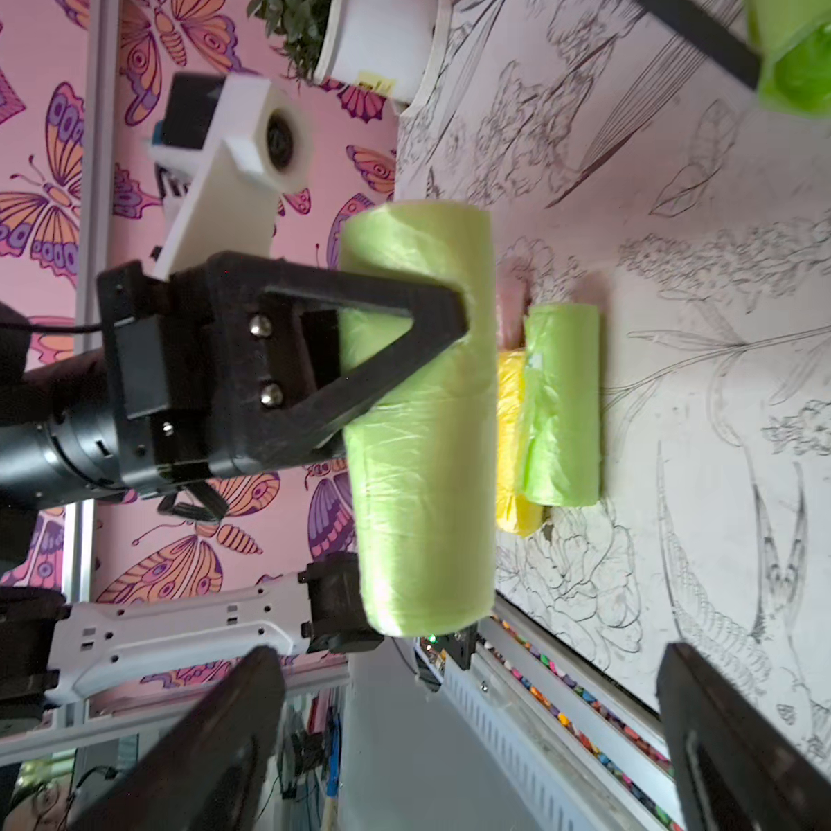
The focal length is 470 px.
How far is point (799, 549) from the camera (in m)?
0.228
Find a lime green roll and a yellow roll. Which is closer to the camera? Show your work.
Lime green roll: at (421, 445), depth ≈ 15.1 cm
Yellow roll: at (518, 512), depth ≈ 36.5 cm
Comparison: 15.1 < 36.5
Closer to the camera: lime green roll
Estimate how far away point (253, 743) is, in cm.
8.5
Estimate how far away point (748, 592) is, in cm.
24.7
